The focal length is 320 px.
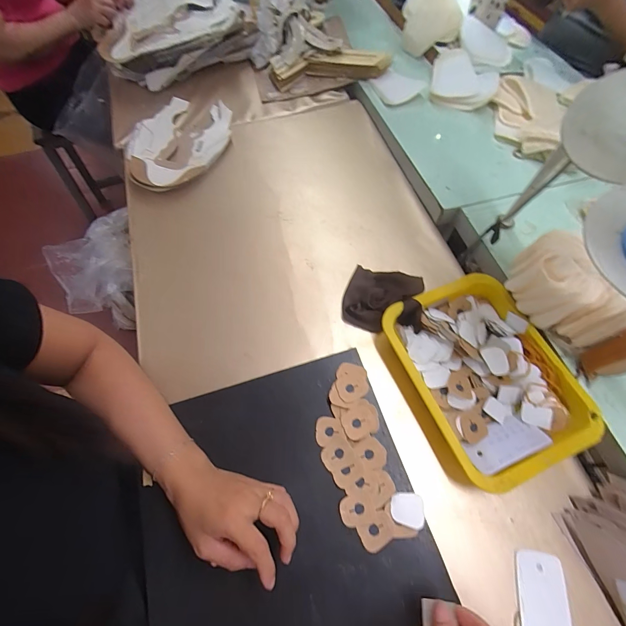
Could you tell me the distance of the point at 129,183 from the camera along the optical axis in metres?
0.58

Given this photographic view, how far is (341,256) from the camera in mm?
542

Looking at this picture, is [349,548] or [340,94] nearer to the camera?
[349,548]

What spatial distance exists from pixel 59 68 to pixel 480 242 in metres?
1.15

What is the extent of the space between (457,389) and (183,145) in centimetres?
66.5

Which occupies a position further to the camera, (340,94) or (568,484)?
(340,94)

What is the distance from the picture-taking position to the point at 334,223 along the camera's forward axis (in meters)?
0.58

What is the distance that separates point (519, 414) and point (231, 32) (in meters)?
0.93

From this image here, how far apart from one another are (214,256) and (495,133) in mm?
608

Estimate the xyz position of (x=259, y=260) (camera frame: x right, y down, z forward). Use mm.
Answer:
(-91, -88, 537)

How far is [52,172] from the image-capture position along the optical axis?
1841 mm

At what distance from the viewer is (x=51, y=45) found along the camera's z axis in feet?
2.74

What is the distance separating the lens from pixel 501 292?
0.47 meters

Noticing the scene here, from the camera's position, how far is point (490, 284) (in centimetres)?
47.0

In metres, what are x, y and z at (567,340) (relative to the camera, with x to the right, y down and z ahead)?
(0.347, 0.037, 0.434)

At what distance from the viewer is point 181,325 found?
0.49 metres

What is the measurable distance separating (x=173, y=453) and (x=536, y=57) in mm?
1126

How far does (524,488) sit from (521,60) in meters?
0.91

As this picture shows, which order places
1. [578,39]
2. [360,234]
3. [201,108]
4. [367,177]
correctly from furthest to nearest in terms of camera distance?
[578,39], [201,108], [367,177], [360,234]

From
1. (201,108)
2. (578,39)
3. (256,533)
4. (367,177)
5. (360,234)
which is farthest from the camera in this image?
(578,39)

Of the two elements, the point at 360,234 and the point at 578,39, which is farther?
the point at 578,39

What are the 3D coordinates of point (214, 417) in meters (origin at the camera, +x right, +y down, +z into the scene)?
(-0.127, 0.134, 0.410)

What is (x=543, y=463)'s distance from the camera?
1.212 ft
